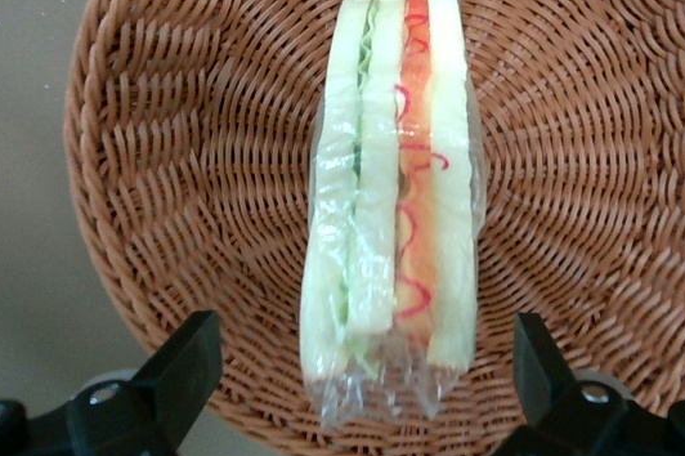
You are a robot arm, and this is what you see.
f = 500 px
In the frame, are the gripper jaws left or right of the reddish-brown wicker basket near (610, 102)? left
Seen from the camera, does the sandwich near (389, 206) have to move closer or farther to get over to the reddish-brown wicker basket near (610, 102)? farther
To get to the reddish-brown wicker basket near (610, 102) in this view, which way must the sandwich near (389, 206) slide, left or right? right
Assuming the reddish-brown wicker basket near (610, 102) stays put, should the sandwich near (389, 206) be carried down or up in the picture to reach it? up
